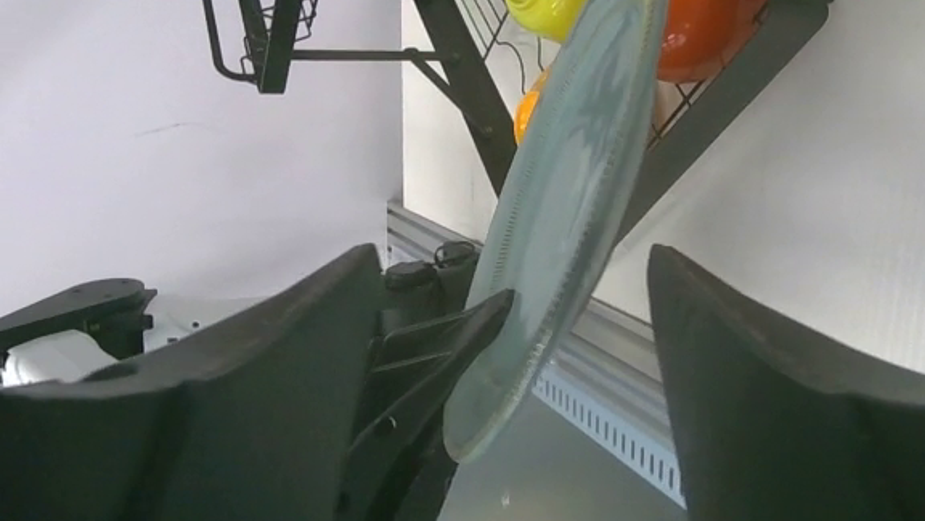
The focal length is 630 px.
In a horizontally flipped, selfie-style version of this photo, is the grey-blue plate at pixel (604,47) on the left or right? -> left
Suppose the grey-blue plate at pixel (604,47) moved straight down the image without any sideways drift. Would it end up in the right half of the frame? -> yes
